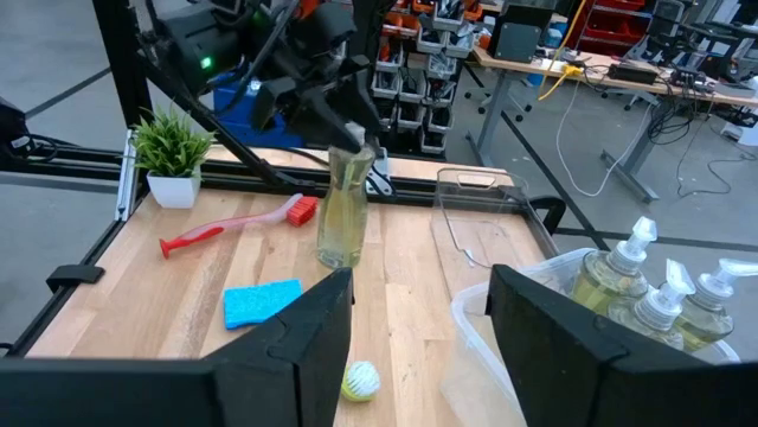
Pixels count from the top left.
Homework: given the wrist camera view, must the robot's hand move up or down to point directly at the yellow-green dish brush?
Answer:
down
how far do the fingers have to go forward to get to the light-blue sponge
Use inches.
Answer:
13.4 inches
Compute the distance along the gripper's forward axis from the finger tips to the yellow-green dish brush. Use inches.
Answer:
9.2 inches
how much sideways and how much vertical for the gripper to target the light-blue sponge
Use inches.
Answer:
left 7.1 inches, down 9.1 inches
For alignment with the yellow-green dish brush, would you move the gripper left or right?
Answer:
left
